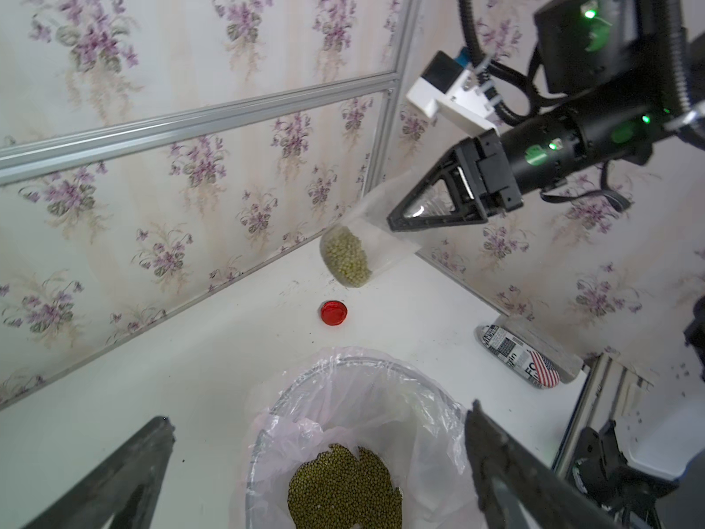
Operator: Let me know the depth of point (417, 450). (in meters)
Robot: ~0.342 metres
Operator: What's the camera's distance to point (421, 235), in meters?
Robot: ~0.303 metres
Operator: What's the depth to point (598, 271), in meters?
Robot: ~0.730 metres
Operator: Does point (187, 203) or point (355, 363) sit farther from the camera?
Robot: point (187, 203)
